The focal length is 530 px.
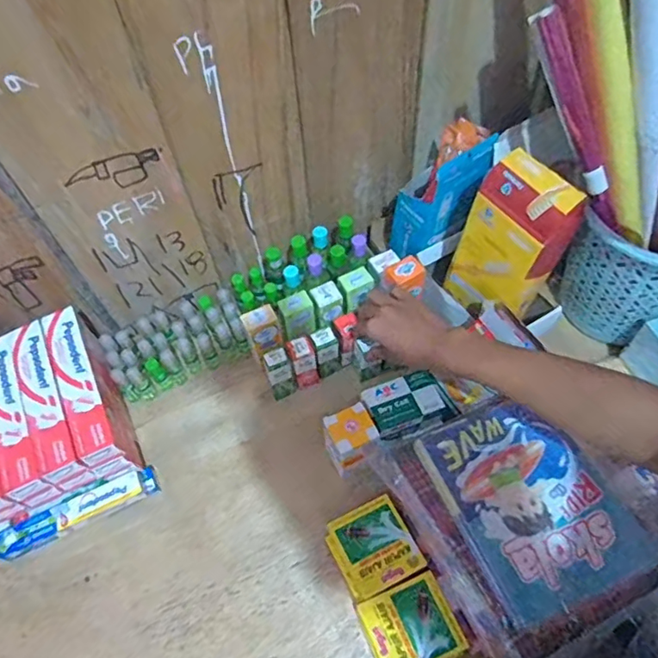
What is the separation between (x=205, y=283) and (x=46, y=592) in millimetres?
486

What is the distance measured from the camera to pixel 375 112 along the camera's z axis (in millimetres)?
773

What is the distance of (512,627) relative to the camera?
511 mm

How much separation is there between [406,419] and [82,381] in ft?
1.33

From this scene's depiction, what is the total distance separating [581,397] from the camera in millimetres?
477

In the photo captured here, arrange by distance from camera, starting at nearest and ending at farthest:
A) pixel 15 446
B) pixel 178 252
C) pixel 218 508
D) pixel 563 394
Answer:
1. pixel 563 394
2. pixel 15 446
3. pixel 218 508
4. pixel 178 252

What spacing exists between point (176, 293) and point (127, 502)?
0.33m

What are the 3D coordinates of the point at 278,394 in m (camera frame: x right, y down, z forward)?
(-0.075, 0.097, 0.769)

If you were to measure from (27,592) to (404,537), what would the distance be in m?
0.48

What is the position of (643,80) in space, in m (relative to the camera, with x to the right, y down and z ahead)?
(0.322, -0.253, 0.577)

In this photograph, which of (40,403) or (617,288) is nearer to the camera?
(40,403)

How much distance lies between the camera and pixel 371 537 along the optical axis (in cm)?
61.8

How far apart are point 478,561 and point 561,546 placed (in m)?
0.09

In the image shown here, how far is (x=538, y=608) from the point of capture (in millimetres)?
511

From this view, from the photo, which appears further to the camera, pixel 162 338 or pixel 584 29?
pixel 162 338

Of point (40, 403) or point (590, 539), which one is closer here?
point (590, 539)

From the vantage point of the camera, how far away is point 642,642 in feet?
1.61

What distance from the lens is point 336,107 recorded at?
29.15 inches

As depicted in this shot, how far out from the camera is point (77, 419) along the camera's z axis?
613 mm

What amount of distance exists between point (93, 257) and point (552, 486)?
25.70 inches

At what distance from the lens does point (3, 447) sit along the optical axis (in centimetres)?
60.5

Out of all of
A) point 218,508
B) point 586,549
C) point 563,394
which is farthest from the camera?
point 218,508

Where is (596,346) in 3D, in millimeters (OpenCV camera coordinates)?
(401, 28, 818)
